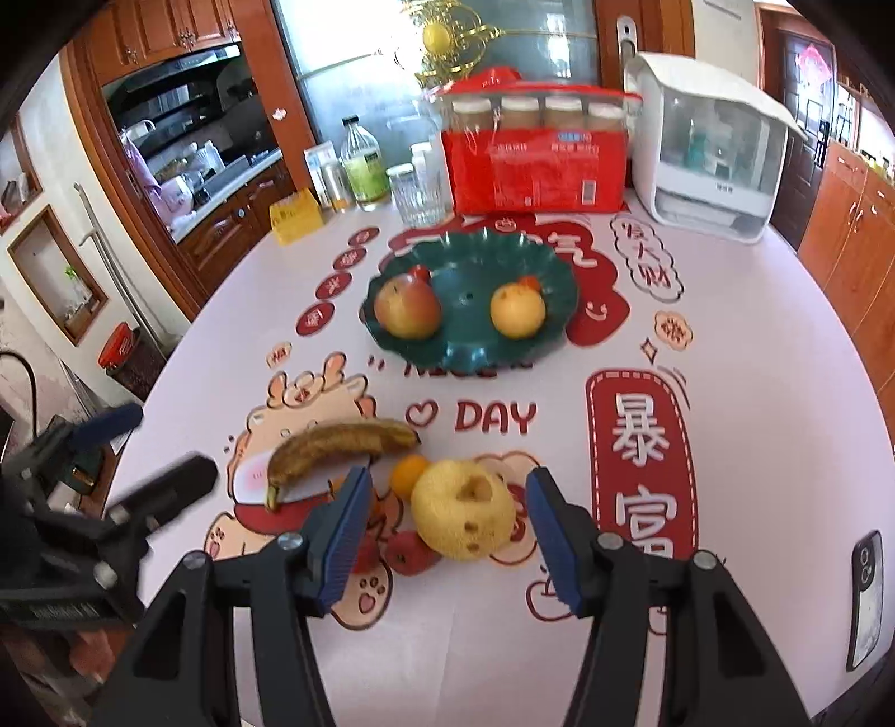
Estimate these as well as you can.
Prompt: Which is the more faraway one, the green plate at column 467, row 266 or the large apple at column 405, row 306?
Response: green plate

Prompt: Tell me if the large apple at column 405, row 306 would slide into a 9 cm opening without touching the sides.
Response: yes

